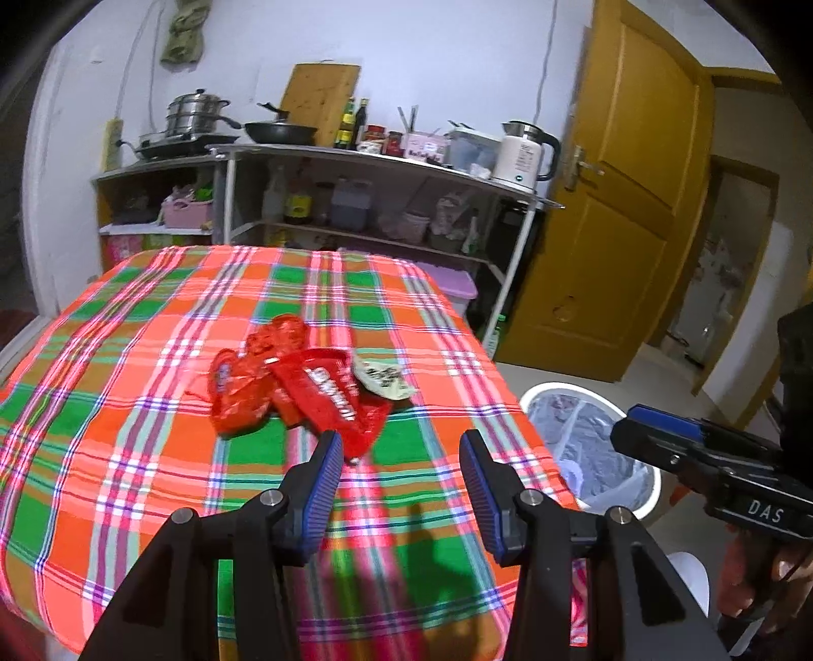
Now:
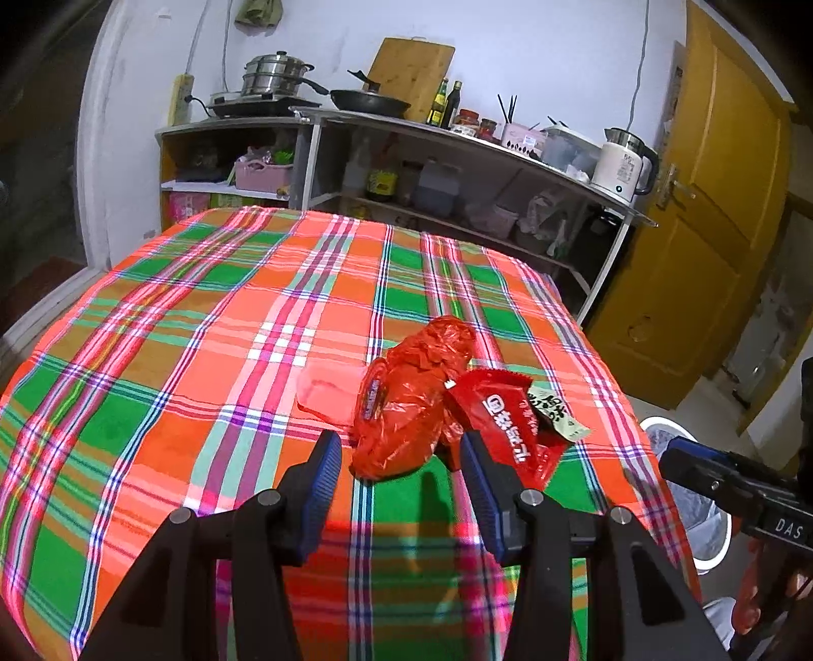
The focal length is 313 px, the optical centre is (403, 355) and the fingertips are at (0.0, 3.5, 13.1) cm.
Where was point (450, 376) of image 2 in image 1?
[276, 356]
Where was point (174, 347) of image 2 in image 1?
[109, 364]
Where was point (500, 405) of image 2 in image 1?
[325, 375]
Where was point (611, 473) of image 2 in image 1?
[456, 429]
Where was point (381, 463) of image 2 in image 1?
[223, 419]
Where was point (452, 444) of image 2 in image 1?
[280, 404]
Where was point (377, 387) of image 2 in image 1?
[227, 369]
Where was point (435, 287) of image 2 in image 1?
[310, 295]
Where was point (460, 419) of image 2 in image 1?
[282, 385]
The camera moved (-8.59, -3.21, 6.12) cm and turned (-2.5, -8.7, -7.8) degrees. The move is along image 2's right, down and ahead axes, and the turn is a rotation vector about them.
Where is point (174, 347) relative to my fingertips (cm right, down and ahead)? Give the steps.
Same point in image 1: (109, 364)
Lens distortion: too large to triangulate
Depth ≈ 18.6 cm
Right of the camera ≈ -16.9 cm
Down from the camera ≈ -0.6 cm
Offset = (right, down, depth) - fingertips = (-16.9, -0.6, 18.6) - (0.0, 3.5, 13.1) = (-16.9, -4.1, 5.5) cm
Is that point where the fingertips would close? no
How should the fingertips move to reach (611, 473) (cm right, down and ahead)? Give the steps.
Same point in image 1: (456, 429)
Lens distortion: too large to triangulate
Depth ≈ 19.1 cm
Right of the camera ≈ 16.1 cm
Down from the camera ≈ 9.1 cm
Offset = (right, down, depth) - fingertips = (16.1, 9.1, 19.1) - (0.0, 3.5, 13.1) = (16.1, 5.6, 6.0) cm
Is that point where the fingertips would close? no
